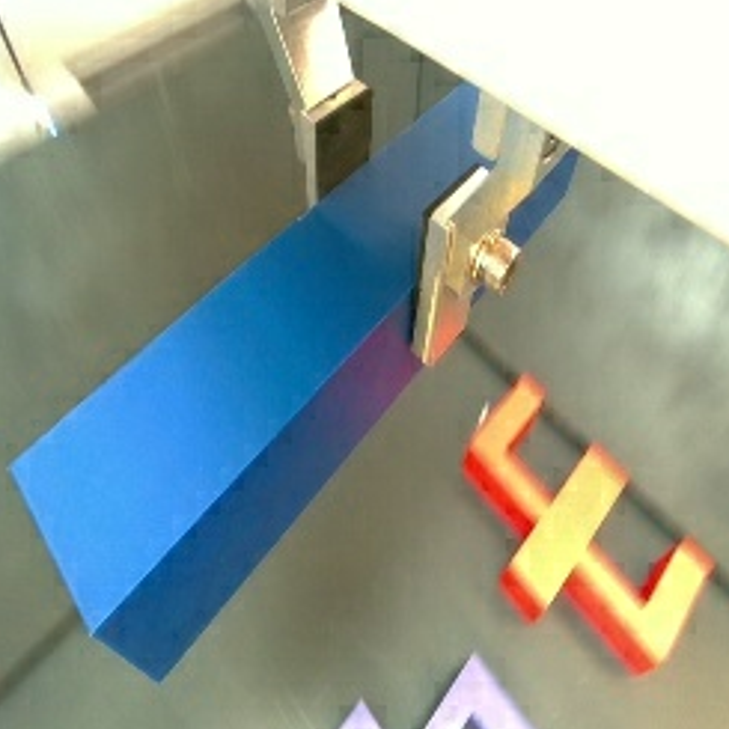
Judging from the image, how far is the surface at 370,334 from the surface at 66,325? 254 mm
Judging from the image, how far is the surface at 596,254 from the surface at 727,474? 151 mm
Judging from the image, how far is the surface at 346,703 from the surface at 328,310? 237 mm
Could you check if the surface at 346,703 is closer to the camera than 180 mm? no
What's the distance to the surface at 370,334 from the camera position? 128 mm
